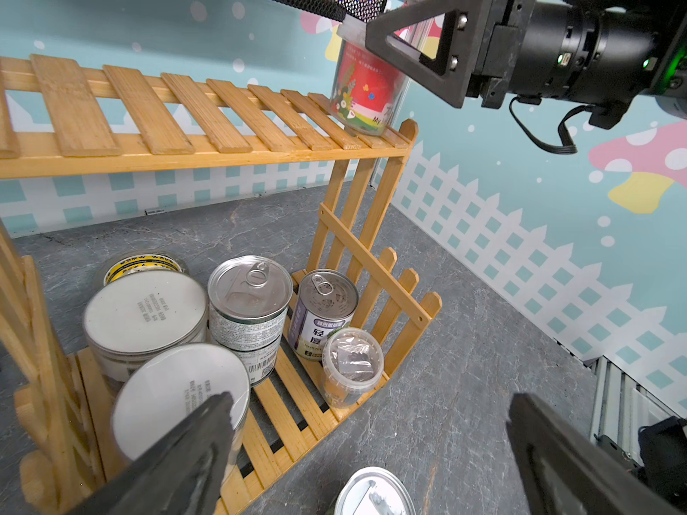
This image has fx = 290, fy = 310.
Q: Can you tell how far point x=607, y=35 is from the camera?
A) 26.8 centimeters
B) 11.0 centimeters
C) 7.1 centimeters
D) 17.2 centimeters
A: D)
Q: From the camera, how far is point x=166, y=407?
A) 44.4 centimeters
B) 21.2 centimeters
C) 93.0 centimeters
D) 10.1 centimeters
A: B)
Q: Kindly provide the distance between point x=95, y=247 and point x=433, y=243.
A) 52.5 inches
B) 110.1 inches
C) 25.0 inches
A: C)
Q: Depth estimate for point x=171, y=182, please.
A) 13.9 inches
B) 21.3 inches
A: B)
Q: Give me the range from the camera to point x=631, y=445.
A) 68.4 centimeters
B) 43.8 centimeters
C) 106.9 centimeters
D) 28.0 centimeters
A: B)
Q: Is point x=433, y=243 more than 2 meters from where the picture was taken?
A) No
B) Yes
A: A)
